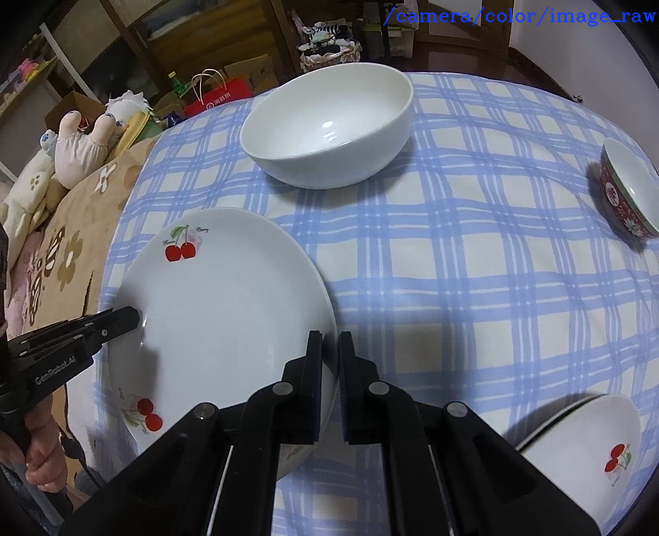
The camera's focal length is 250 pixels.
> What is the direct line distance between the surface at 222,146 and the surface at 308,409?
290 mm
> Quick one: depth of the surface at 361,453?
122 mm
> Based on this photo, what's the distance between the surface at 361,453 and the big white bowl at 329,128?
256 mm
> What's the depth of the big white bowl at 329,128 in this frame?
209 mm
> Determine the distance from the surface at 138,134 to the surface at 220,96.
313 mm
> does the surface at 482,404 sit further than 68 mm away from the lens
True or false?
true
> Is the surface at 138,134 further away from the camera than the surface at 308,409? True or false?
true
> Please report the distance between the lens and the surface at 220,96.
649 mm
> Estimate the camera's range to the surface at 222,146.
254 mm
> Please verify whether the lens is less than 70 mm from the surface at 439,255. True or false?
false
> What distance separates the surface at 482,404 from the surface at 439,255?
100 mm
